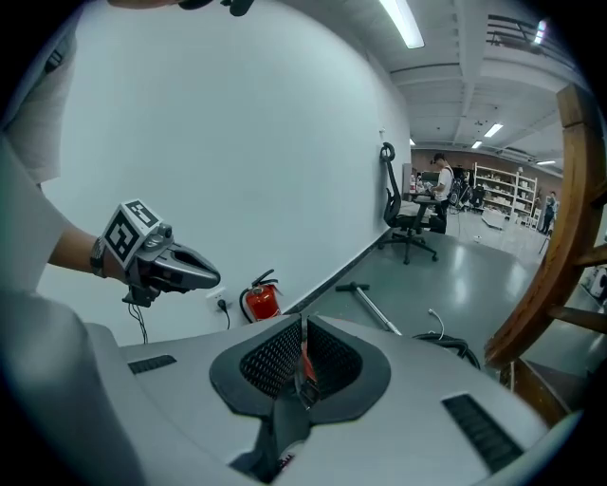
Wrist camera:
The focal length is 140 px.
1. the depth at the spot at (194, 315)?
18.2 inches
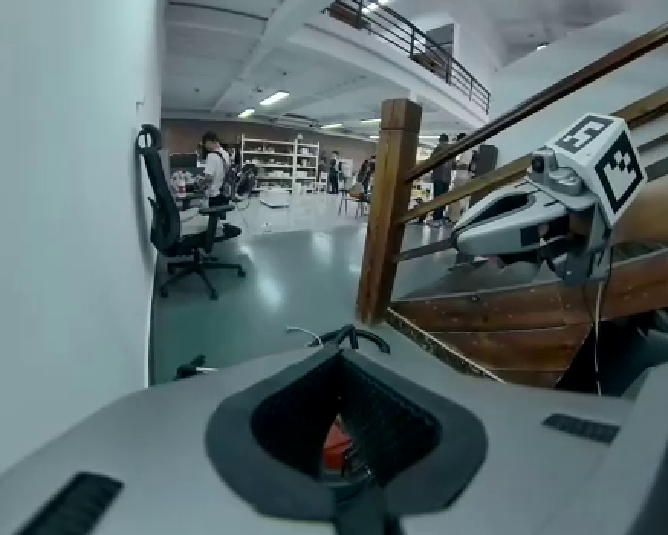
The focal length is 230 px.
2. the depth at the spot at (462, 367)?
42.7 inches
